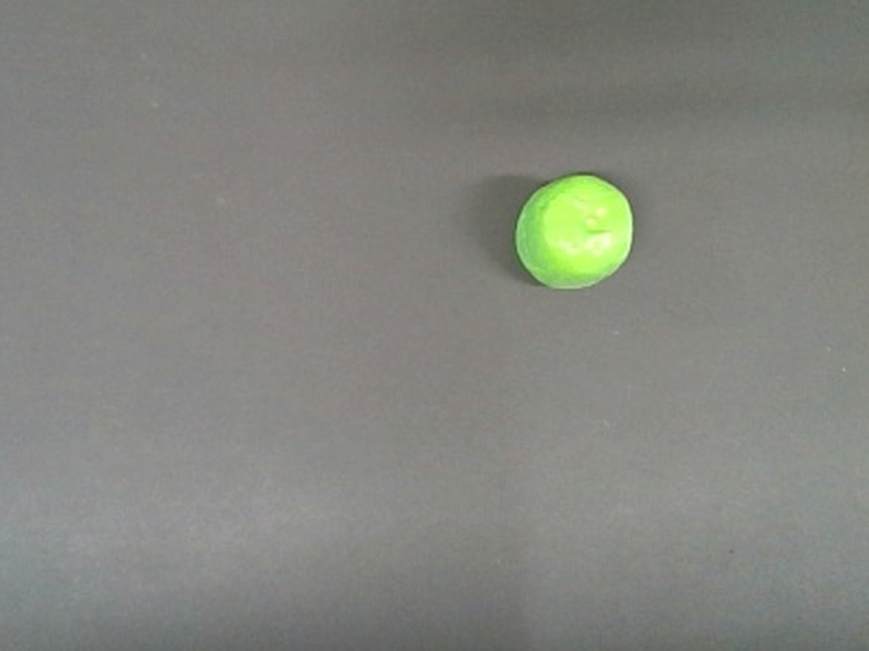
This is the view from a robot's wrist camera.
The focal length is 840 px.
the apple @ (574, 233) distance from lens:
21 in.
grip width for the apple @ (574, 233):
3 in.
